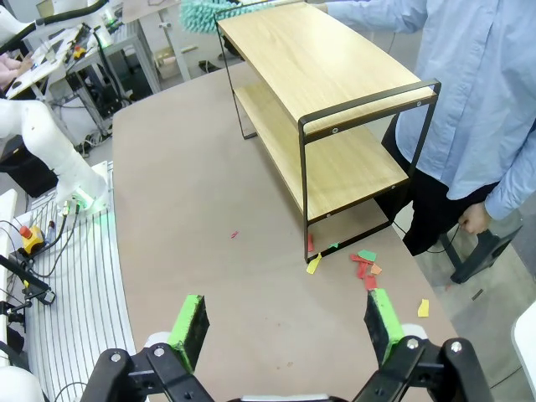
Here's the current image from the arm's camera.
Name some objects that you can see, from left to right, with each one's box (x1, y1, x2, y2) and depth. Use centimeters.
red emergency stop button: [19, 226, 33, 240]; 81.1 cm
wooden two-tier shelf: [215, 3, 441, 261]; 36.6 cm
yellow paper scrap: [307, 253, 322, 275]; 58.9 cm
green paper scrap: [358, 250, 376, 262]; 58.5 cm
red paper scrap: [358, 262, 368, 280]; 57.2 cm
red paper scrap: [364, 275, 378, 291]; 55.3 cm
yellow paper scrap: [418, 299, 429, 317]; 50.6 cm
gray step stool: [440, 210, 523, 284]; 96.9 cm

